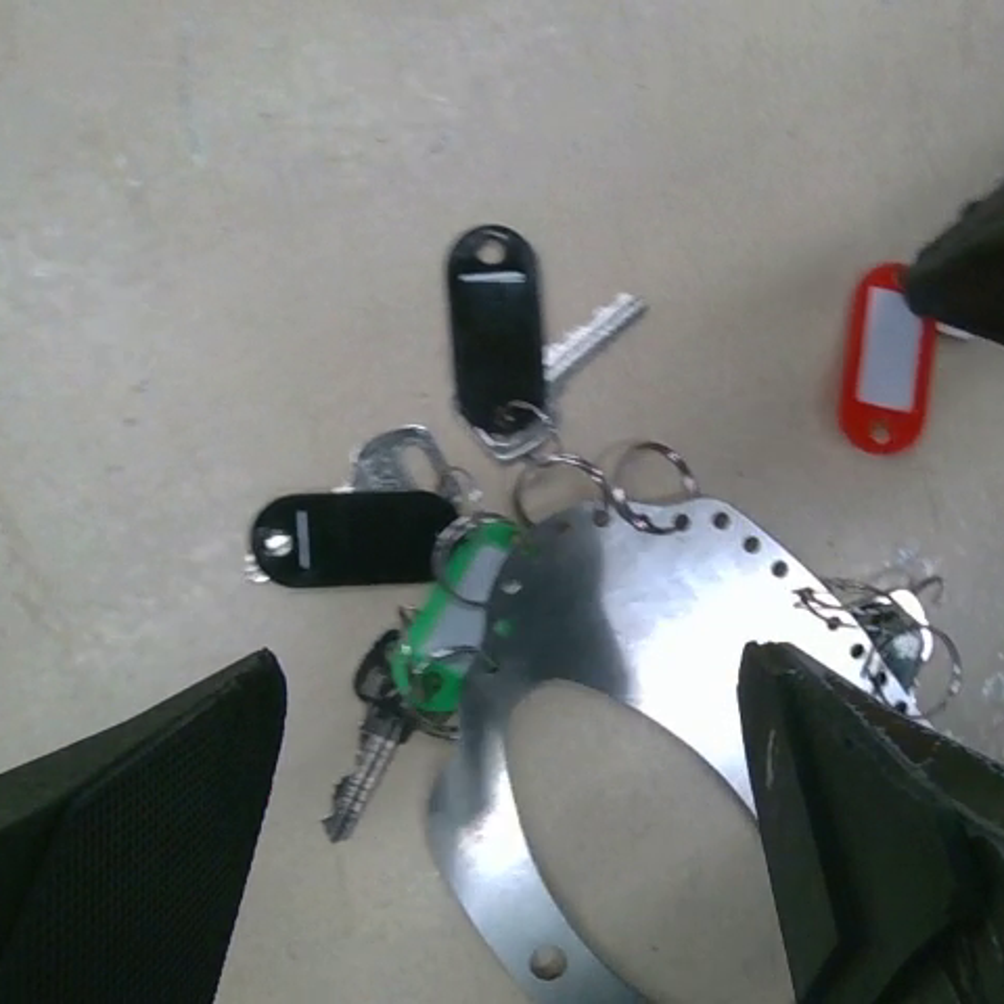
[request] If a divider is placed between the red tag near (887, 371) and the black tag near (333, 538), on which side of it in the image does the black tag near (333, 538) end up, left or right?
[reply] left
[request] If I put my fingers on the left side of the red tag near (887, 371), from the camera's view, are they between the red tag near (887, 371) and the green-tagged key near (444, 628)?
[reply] yes
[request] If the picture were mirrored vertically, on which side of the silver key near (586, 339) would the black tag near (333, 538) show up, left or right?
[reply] left
